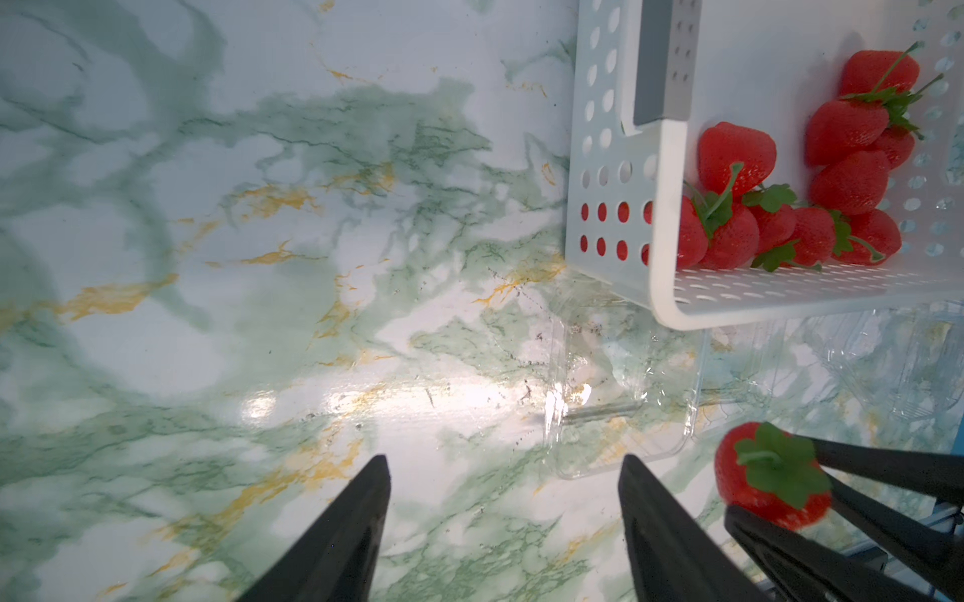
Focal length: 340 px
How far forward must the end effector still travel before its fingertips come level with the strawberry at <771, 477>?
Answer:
2.7 cm
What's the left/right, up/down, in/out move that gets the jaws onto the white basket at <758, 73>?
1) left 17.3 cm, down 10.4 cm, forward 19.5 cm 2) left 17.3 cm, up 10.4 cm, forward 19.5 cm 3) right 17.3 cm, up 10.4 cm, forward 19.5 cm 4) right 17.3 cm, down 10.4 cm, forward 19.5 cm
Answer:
3
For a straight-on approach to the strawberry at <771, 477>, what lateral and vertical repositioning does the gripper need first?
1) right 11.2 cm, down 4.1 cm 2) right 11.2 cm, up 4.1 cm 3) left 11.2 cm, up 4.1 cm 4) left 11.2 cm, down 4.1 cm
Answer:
1
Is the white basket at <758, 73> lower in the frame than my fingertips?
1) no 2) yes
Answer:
1
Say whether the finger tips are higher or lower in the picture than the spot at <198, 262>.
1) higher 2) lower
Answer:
2
